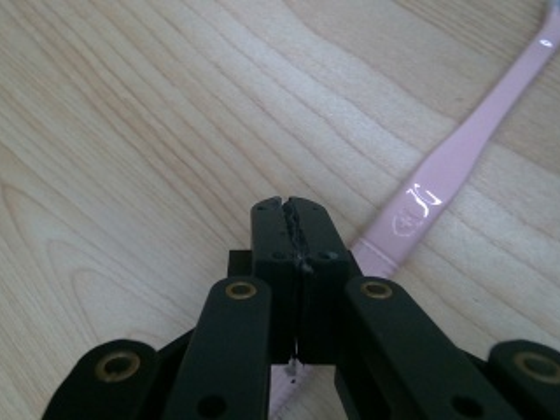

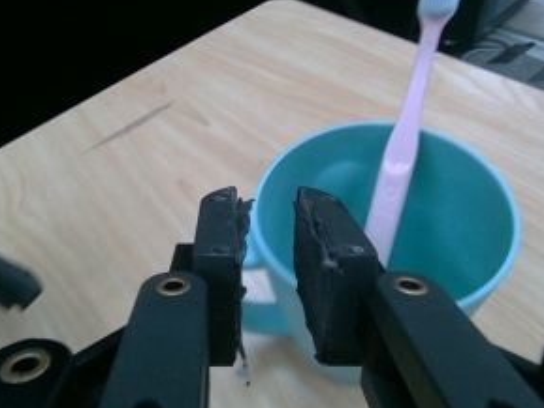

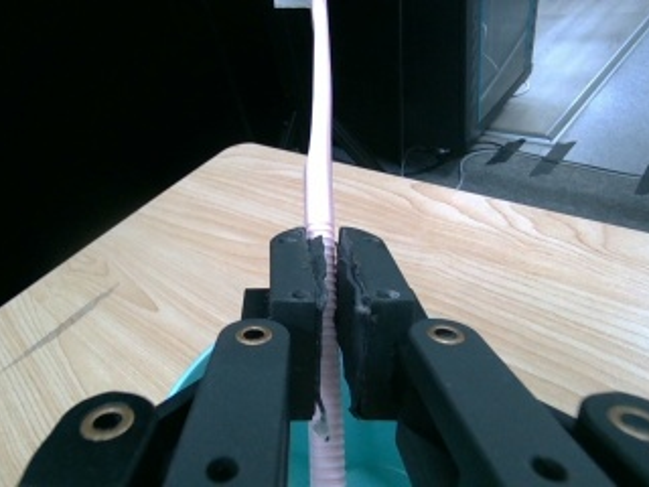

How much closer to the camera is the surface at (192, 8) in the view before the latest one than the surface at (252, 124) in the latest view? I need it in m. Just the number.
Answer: 0.215
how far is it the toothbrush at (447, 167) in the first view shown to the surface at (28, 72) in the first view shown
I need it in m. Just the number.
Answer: 0.151
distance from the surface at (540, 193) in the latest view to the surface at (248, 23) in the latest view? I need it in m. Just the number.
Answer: 0.939
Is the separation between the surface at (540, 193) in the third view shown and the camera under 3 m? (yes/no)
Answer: Yes
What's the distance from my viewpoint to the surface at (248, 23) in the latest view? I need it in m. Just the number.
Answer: 1.111
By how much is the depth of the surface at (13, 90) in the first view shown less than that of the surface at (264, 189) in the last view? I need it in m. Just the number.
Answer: 0.234
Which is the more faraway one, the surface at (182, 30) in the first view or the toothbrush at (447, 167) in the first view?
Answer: surface at (182, 30) in the first view
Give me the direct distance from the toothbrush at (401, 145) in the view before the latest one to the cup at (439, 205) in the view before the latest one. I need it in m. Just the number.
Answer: 0.035
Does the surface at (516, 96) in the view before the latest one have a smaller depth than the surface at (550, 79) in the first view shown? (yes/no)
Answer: No
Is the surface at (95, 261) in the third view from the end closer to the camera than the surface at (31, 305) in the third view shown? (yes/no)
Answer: Yes
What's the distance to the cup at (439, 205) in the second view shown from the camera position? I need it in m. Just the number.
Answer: 0.177
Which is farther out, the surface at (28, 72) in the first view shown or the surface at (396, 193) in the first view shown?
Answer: surface at (28, 72) in the first view shown
